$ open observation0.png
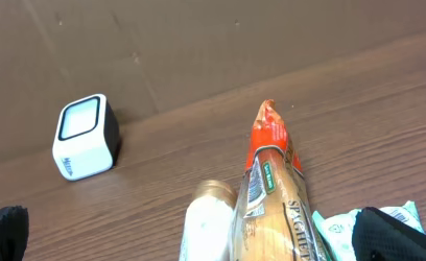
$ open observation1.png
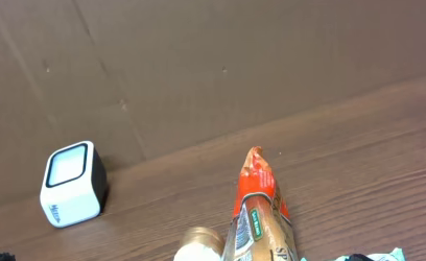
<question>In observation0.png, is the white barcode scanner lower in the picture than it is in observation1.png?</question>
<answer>no</answer>
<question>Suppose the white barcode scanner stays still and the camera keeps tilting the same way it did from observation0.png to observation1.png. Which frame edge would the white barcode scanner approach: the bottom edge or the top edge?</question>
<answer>the bottom edge</answer>
